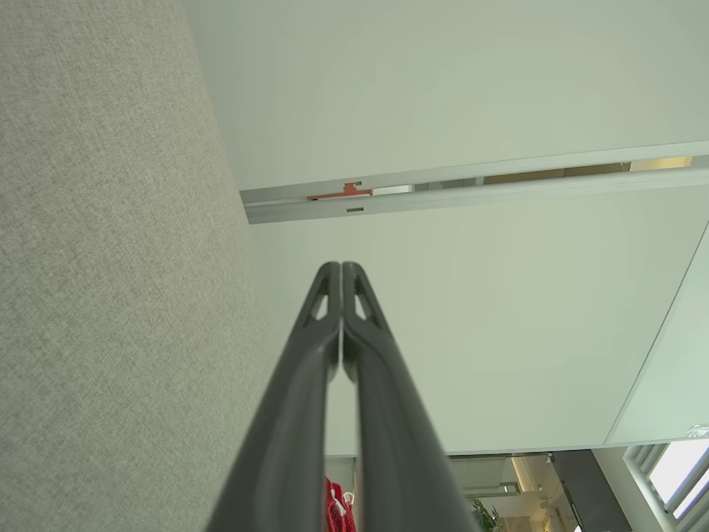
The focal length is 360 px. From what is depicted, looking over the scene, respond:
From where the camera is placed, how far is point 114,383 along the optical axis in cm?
19.3

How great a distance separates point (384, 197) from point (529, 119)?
0.303 meters

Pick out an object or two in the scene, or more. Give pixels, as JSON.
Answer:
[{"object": "garment", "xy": [334, 510]}]

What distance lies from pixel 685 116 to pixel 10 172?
967 millimetres

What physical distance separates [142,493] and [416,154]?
2.171ft

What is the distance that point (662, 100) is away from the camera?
0.661 metres

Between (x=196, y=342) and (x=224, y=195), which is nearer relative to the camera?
(x=196, y=342)

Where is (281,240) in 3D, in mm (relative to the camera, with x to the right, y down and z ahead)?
(-163, -59, 799)

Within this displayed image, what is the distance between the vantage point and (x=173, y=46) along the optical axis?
28.2 centimetres

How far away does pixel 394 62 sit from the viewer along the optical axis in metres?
0.617

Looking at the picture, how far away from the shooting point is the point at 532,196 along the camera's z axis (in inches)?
29.88

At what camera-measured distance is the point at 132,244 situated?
0.700 ft

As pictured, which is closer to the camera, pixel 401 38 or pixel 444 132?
pixel 401 38

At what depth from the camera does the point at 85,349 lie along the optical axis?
0.174 m

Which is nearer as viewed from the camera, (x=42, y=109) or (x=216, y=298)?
(x=42, y=109)

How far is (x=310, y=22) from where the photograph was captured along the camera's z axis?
22.87 inches

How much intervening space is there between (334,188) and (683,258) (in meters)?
0.811

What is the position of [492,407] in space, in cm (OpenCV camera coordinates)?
(41.7, 42.6, 112.5)
